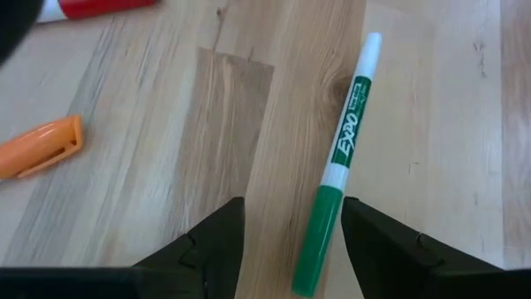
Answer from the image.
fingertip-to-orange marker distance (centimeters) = 11
